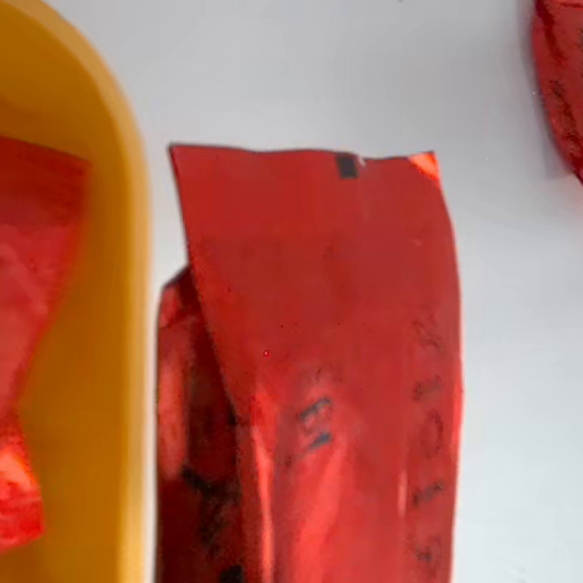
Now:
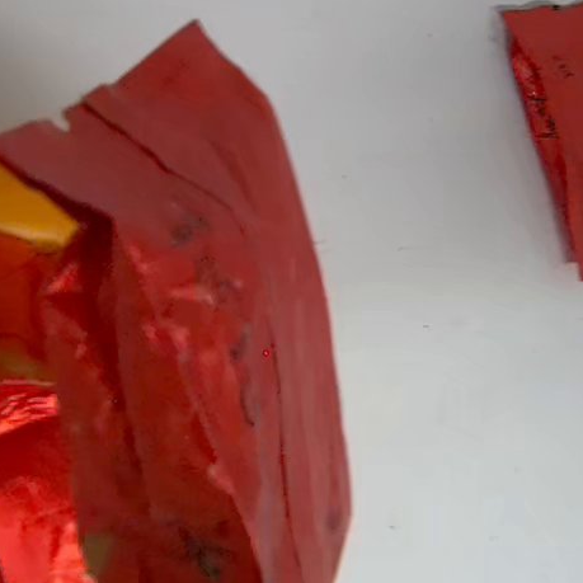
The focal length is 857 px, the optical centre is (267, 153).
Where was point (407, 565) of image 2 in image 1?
hidden
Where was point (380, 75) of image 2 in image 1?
[289, 13]
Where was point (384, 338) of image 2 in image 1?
hidden
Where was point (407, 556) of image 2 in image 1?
hidden
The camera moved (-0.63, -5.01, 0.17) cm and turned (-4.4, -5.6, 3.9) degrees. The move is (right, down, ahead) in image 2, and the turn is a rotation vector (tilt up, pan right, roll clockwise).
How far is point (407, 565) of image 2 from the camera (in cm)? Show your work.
In image 1: hidden, so can't triangulate
Estimated depth ≈ 28.6 cm
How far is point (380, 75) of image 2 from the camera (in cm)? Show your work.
In image 1: (289, 13)
Lens distortion: small, but non-square pixels can throw off triangulation
Estimated depth ≈ 32.5 cm
